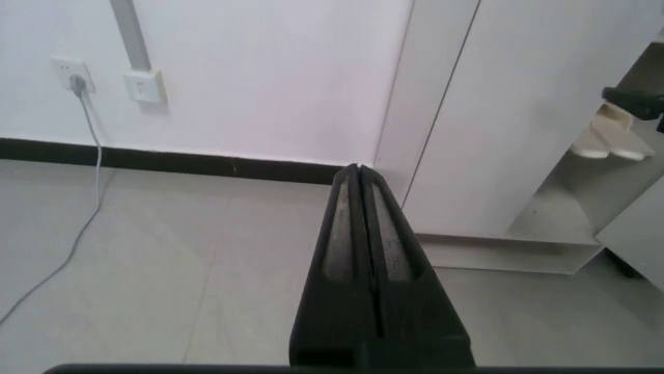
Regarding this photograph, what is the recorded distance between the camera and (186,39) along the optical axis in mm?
721

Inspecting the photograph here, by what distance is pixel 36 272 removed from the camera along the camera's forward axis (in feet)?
2.39

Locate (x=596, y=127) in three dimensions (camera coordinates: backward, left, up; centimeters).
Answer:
(-69.3, -55.4, 13.1)

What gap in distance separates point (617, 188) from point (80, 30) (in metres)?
1.20

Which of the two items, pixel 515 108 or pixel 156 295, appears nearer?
pixel 515 108

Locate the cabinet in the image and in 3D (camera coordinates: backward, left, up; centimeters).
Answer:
(488,124), at (-54.5, -25.8, 10.8)

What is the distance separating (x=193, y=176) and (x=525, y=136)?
80.6 cm

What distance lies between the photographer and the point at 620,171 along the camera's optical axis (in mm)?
725

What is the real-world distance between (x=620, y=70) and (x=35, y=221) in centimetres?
119.5

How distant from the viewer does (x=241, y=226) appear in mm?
860

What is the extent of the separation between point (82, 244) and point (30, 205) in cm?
19.5

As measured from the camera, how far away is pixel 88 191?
87.8cm

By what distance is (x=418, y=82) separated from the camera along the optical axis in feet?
1.96

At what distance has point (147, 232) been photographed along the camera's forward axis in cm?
82.0

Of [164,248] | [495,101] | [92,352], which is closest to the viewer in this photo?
[495,101]

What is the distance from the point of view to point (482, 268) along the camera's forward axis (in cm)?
86.4

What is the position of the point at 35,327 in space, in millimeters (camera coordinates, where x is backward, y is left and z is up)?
(-657, 567, -266)

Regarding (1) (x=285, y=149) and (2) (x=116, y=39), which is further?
(1) (x=285, y=149)
